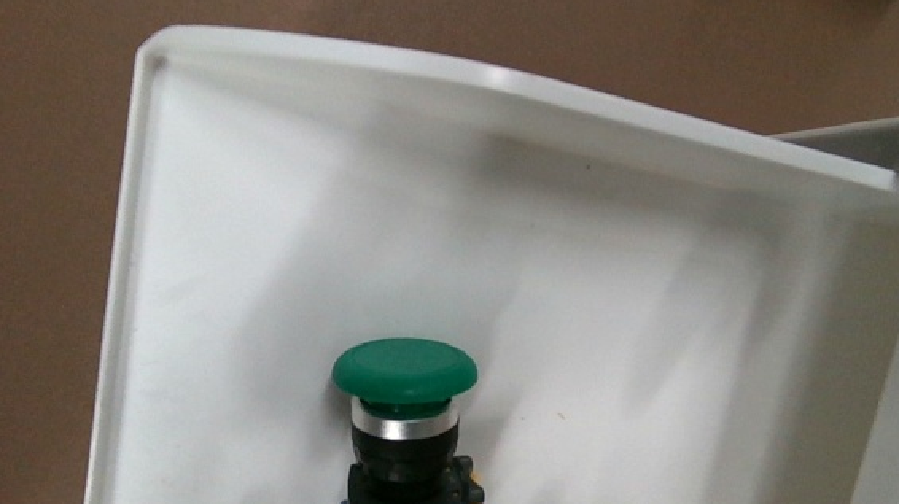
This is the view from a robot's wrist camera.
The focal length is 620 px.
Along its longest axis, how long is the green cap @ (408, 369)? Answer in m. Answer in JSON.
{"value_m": 0.038}
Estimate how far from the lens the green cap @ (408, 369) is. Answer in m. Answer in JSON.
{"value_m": 0.163}
